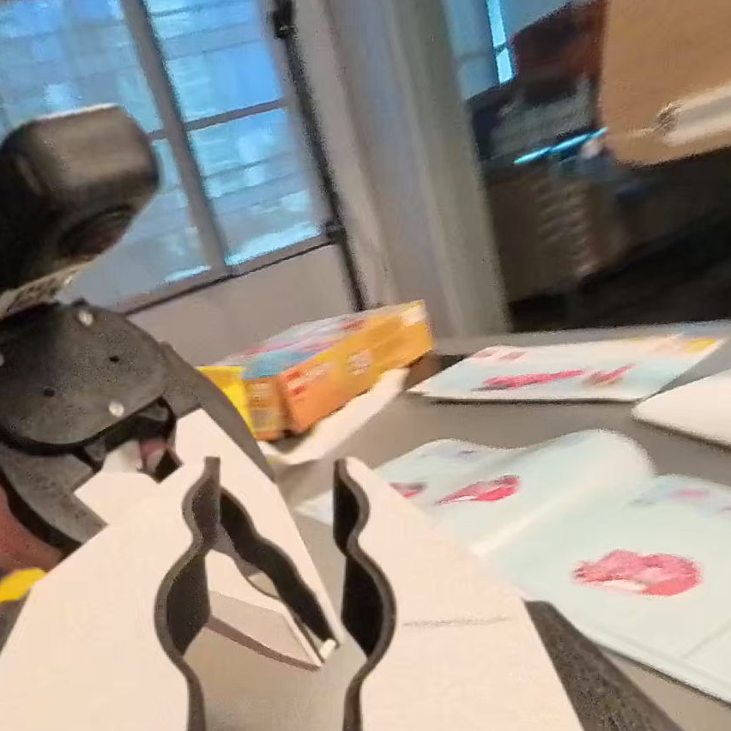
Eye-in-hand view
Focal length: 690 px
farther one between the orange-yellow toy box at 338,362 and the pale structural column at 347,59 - the pale structural column
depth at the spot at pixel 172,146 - 3.5 m
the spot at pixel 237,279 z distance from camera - 3.6 m
